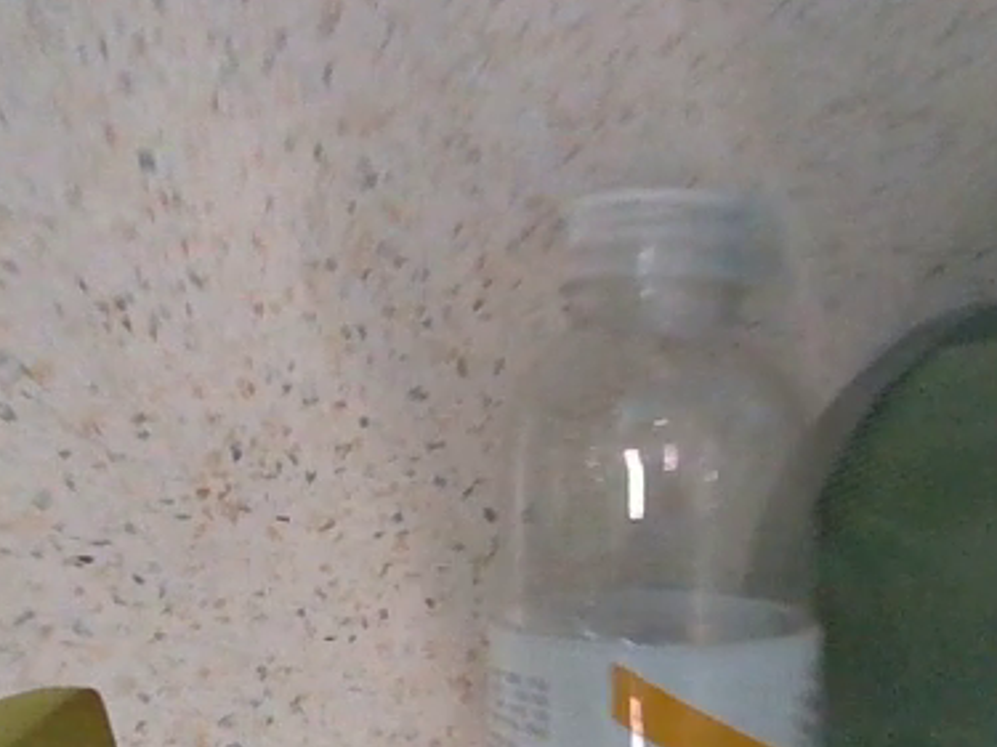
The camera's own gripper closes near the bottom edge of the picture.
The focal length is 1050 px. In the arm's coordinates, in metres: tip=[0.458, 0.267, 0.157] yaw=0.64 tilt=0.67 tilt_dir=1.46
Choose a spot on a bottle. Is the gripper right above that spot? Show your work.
Bottle: at (650, 634)
Going straight down, the gripper lands at: (261, 535)
Offset right in the picture ≈ 0.055 m
Offset up in the picture ≈ -0.015 m
Picture right, in the arm's axes = (cos(yaw), sin(yaw)) = (cos(0.64), sin(0.64)) = (0.802, 0.597)
Picture up, in the arm's axes = (-sin(yaw), cos(yaw)) = (-0.597, 0.802)
Move = offset right * picture right + offset up * picture up = 0.055 * (0.802, 0.597) + (-0.015) * (-0.597, 0.802) = (0.053, 0.021) m
Goal = tip + move = (0.458, 0.267) + (0.053, 0.021) = (0.511, 0.288) m
Distance to move = sqrt(0.053^2 + 0.021^2) = 0.057 m
Lined up (within 0.02 m)? 0.057 >= 0.02, so no
